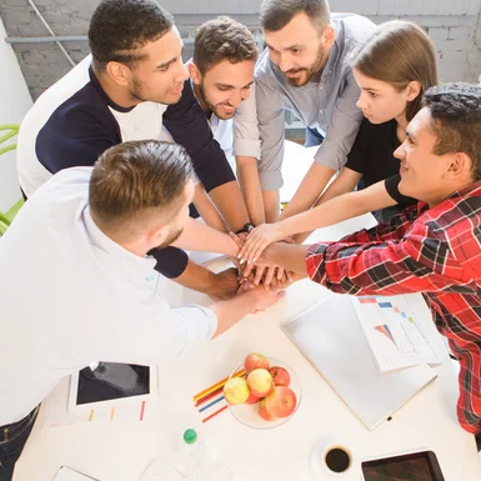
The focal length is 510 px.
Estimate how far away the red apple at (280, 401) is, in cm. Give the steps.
Edge pixels: (259, 403), (297, 403)
Physical size ≈ 9.6 cm
Apparent size = 297 - 259 = 38 px
Depth = focal length × physical size / apparent size = 510 × 9.6 / 38 = 128.8 cm
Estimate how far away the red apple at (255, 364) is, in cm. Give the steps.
Edge pixels: (243, 363), (269, 363)
Physical size ≈ 7.0 cm
Apparent size = 269 - 243 = 26 px
Depth = focal length × physical size / apparent size = 510 × 7.0 / 26 = 137.3 cm
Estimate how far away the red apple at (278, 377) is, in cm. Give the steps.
Edge pixels: (271, 376), (290, 376)
Physical size ≈ 5.0 cm
Apparent size = 290 - 271 = 19 px
Depth = focal length × physical size / apparent size = 510 × 5.0 / 19 = 134.2 cm
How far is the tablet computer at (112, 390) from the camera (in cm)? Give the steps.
Edge pixels: (69, 389), (158, 378)
Physical size ≈ 24.0 cm
Apparent size = √((158 - 69)² + (389 - 378)²) = 90 px
Depth = focal length × physical size / apparent size = 510 × 24.0 / 90 = 136.0 cm
